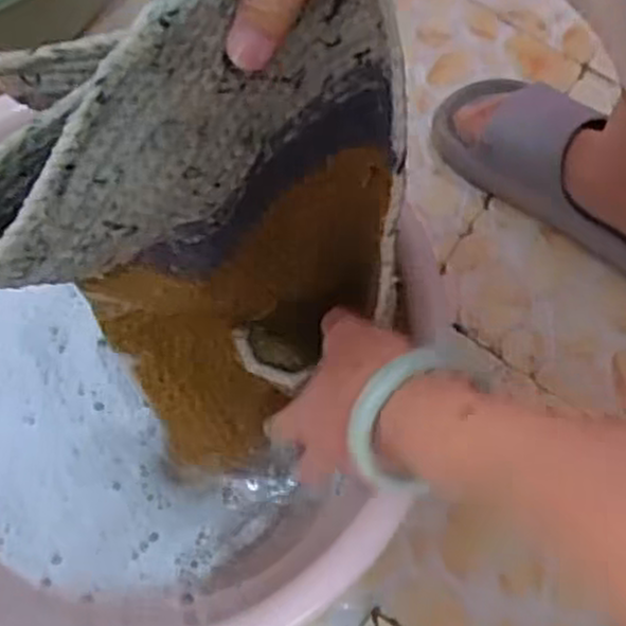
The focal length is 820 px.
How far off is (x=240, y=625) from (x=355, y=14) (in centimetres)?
33.3

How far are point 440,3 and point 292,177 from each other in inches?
16.75

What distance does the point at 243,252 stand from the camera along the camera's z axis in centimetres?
48.4

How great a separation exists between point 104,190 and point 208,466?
0.977 feet

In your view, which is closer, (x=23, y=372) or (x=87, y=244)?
(x=87, y=244)

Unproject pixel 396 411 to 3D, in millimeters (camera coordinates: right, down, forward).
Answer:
(38, 45, 372)

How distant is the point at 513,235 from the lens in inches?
28.04

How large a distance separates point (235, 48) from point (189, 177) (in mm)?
65

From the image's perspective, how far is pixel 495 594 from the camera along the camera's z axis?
613mm

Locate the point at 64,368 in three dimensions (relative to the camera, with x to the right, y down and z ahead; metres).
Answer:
(-0.187, 0.041, 0.621)

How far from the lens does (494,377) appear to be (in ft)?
2.20

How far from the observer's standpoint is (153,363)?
567 millimetres

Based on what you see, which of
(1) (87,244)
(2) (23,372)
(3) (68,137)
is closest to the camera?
(3) (68,137)

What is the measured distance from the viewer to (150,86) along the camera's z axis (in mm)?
329

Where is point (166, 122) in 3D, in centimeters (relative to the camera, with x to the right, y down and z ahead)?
(-6.2, -8.1, 34.7)

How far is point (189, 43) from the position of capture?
0.33 meters

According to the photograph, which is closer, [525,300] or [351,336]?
[351,336]

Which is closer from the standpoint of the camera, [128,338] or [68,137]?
[68,137]

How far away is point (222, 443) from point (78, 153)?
1.010ft

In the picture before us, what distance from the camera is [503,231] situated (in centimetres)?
71.1

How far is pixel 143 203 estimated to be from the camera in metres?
0.37

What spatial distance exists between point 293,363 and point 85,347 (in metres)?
0.19

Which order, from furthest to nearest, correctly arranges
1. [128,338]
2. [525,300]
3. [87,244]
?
[525,300], [128,338], [87,244]
